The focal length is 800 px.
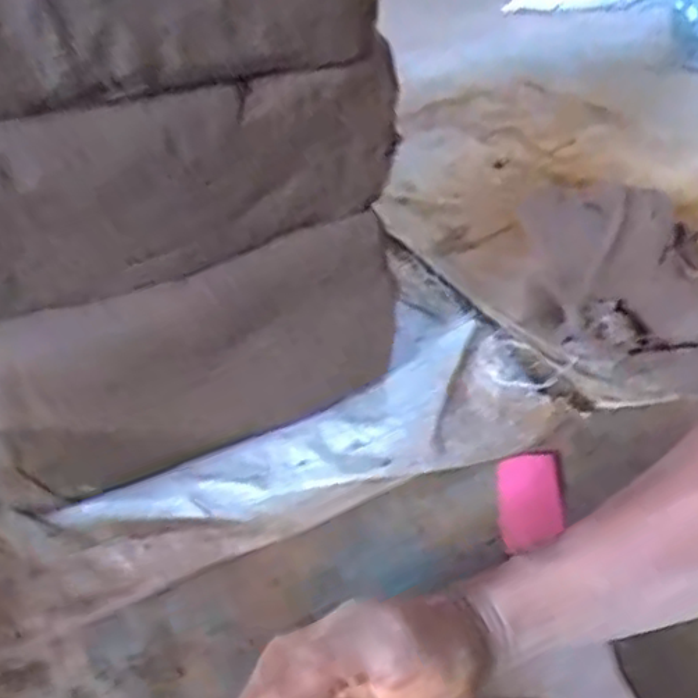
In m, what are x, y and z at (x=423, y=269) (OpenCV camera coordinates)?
(0.082, -0.082, 0.876)

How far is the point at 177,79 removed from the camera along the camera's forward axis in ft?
1.621

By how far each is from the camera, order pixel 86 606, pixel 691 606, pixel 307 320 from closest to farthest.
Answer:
pixel 691 606
pixel 86 606
pixel 307 320

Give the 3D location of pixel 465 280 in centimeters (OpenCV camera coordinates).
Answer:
(12.6, -7.1, 87.0)

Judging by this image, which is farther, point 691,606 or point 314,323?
point 314,323

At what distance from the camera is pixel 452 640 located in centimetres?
32.1

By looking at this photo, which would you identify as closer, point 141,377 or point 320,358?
point 141,377

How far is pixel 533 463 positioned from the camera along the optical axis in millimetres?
630

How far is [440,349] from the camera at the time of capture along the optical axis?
2.472ft

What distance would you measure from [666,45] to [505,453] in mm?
976

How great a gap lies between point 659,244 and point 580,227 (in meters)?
0.068

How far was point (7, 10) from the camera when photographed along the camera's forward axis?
427 mm

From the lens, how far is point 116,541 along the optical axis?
590mm

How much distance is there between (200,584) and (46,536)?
135 mm

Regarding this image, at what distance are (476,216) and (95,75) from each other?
0.569 m

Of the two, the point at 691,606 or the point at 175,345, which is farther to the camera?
the point at 175,345

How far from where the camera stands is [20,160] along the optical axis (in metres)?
0.478

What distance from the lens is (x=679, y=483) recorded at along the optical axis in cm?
35.2

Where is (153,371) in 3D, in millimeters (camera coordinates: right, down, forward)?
(-143, 20, 605)

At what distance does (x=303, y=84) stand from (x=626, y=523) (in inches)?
13.29

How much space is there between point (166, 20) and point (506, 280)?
0.474 meters

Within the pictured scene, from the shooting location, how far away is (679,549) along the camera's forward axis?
34.4 centimetres

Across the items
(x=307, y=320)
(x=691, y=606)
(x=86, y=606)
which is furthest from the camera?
(x=307, y=320)
